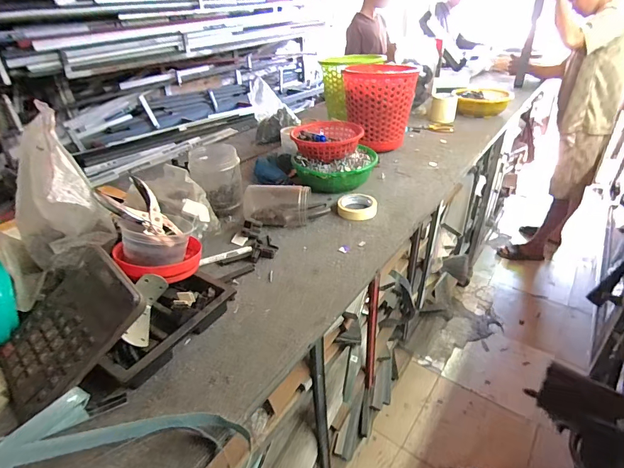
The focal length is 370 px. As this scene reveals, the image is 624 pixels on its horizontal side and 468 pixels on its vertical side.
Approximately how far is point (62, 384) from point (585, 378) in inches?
51.65

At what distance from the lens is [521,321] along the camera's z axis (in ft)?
7.160

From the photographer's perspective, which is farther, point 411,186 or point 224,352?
point 411,186

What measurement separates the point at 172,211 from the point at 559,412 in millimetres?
1263

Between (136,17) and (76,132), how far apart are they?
31.54 inches

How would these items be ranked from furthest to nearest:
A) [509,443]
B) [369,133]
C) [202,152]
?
1. [509,443]
2. [369,133]
3. [202,152]

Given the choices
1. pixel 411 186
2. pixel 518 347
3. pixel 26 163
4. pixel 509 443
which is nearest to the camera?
pixel 26 163

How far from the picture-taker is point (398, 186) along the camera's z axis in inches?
41.32

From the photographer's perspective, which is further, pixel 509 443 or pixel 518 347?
pixel 518 347

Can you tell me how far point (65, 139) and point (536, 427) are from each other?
296.8cm

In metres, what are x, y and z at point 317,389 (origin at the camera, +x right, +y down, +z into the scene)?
(0.012, 0.344, 0.807)

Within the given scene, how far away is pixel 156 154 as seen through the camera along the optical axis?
85.68 inches

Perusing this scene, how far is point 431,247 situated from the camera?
4.312 feet

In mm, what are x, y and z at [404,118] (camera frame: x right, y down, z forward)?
(313, -390, 1234)

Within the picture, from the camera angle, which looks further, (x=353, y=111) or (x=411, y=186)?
(x=353, y=111)

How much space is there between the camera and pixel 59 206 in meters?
0.569

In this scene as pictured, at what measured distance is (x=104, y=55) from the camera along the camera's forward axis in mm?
2126

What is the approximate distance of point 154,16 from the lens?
7.553ft

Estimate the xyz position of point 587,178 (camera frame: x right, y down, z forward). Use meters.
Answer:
(1.681, -0.335, 2.228)

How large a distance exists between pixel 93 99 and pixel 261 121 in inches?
65.24

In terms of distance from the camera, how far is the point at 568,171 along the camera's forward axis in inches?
90.90

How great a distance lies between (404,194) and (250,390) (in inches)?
26.99

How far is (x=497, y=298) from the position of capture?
2.343 m
